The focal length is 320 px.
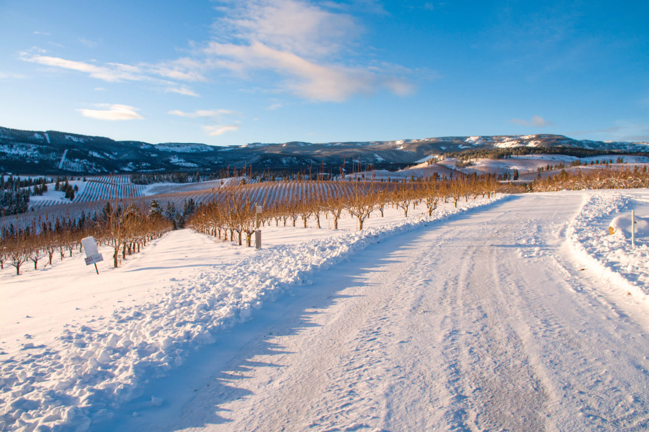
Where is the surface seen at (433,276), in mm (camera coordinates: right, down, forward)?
(2385, 1332, 6949)

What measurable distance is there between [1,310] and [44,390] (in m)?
8.19

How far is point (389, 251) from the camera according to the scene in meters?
10.1

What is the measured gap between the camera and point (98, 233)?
29.5 meters

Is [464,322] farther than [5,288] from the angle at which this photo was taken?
No

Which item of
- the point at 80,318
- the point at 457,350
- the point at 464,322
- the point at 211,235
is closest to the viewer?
the point at 457,350

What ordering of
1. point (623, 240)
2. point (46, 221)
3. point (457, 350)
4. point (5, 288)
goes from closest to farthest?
point (457, 350)
point (623, 240)
point (5, 288)
point (46, 221)

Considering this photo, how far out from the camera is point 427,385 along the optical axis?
313 centimetres

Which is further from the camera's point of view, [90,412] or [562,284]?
[562,284]

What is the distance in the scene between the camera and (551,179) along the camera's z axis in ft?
230

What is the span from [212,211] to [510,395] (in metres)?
25.1

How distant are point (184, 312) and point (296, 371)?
2.59 meters

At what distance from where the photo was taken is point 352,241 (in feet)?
36.1

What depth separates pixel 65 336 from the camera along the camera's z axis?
469 centimetres

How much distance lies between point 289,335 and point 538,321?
3.54m

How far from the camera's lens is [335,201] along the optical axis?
2792cm

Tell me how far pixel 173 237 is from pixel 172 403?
3503 cm

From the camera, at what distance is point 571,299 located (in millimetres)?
5426

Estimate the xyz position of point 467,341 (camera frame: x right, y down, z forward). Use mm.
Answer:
(1798, 1574, 3998)

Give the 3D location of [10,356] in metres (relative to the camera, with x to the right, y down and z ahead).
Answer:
(-4.13, 1.84, 4.19)

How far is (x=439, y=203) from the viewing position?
37.2 metres

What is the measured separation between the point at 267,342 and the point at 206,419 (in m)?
1.44

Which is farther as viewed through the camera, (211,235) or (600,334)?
(211,235)
